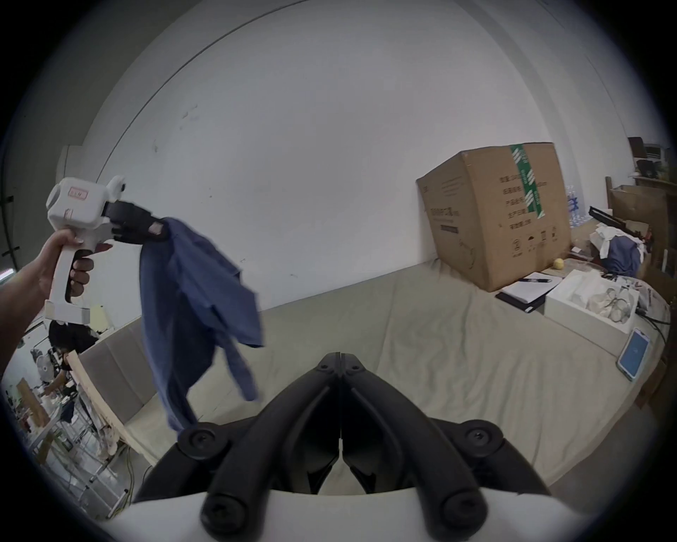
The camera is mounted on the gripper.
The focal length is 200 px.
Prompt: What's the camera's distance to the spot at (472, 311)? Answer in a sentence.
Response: The distance from the camera to the spot at (472, 311) is 21 in.

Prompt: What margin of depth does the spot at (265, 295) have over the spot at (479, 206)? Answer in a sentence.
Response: The depth gap between the spot at (479, 206) and the farther spot at (265, 295) is 34 in.

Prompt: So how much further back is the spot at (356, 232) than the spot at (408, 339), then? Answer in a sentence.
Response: Taking the spot at (408, 339) as the reference, the spot at (356, 232) is farther away by 26 in.

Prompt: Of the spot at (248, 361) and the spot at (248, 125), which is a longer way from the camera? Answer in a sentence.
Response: When the spot at (248, 361) and the spot at (248, 125) are compared by camera distance, the farther is the spot at (248, 125).

